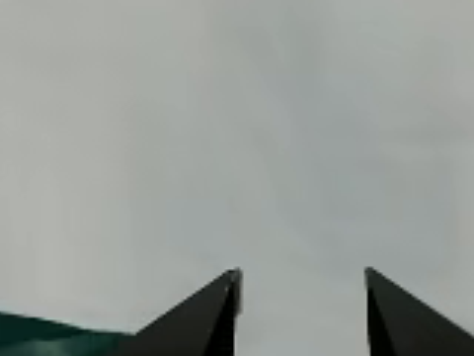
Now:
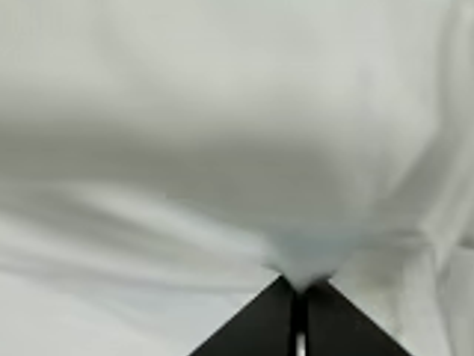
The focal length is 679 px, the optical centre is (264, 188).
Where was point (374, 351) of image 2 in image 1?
on the gripper
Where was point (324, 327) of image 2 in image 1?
on the gripper
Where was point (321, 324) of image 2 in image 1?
on the gripper
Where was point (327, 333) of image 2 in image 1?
on the gripper
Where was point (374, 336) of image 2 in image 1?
on the gripper
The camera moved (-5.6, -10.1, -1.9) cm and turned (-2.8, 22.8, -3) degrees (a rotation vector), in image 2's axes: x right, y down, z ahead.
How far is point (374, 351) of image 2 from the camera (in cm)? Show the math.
In image 1: it moves with the camera, so can't triangulate
Depth ~ 11.9 cm
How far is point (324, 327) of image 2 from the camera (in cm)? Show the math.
In image 1: it moves with the camera, so can't triangulate
Depth ~ 13.1 cm
